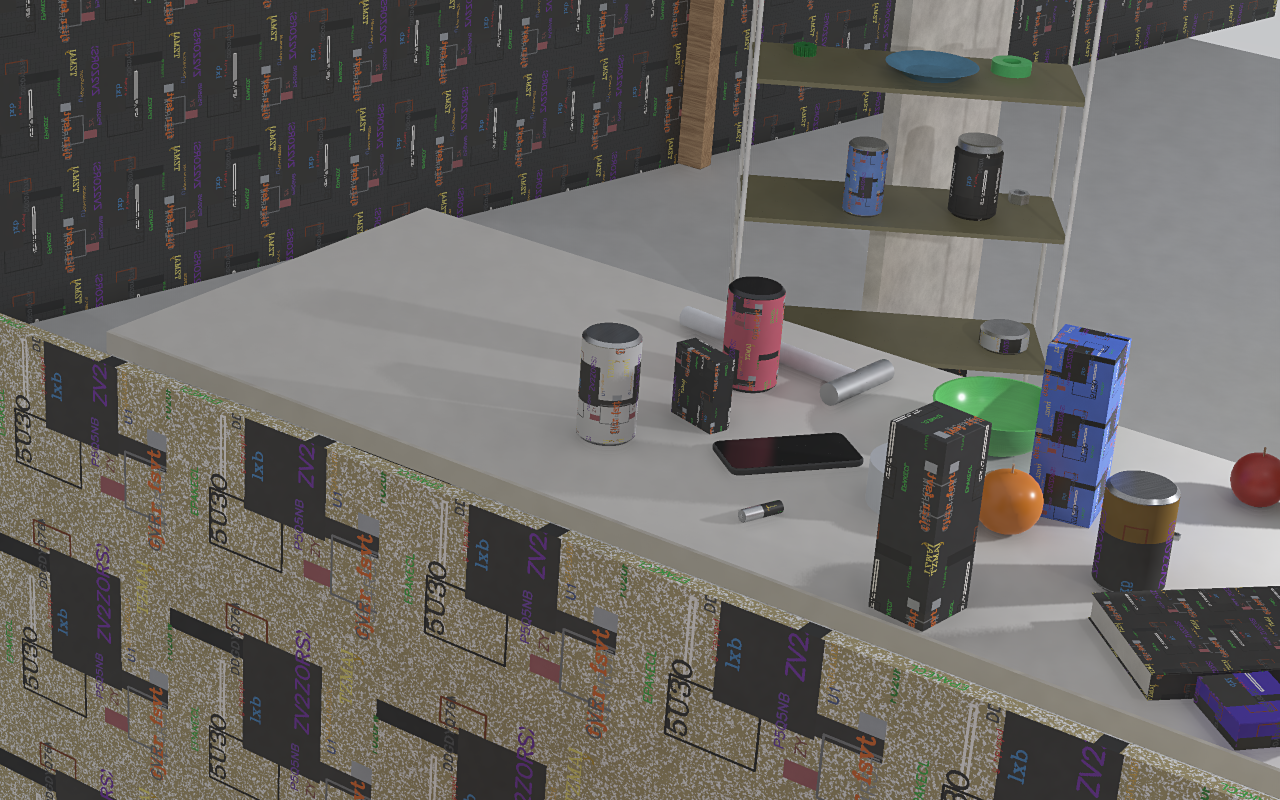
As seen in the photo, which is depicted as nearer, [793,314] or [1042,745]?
[1042,745]

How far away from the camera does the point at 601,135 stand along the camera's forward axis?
5.74 meters

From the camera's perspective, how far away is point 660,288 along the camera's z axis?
10.643ft

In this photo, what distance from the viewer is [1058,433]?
2.68 meters

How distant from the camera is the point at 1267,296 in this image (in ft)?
17.80

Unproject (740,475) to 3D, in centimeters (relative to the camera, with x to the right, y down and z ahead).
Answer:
(10.8, 8.1, 276.1)

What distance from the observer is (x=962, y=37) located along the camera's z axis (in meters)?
4.51

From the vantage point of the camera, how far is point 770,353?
294.6 centimetres

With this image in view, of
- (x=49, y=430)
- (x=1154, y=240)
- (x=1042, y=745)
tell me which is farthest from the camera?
(x=1154, y=240)

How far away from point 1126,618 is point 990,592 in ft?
0.49

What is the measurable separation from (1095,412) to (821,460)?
0.31 meters

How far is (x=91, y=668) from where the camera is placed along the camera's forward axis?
9.252ft

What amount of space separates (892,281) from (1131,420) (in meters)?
0.57

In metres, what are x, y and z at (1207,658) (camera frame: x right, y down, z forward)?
(0.531, 0.242, 2.404)

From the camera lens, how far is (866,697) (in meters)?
2.22

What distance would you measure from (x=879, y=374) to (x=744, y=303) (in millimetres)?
193

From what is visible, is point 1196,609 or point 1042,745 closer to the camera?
point 1042,745
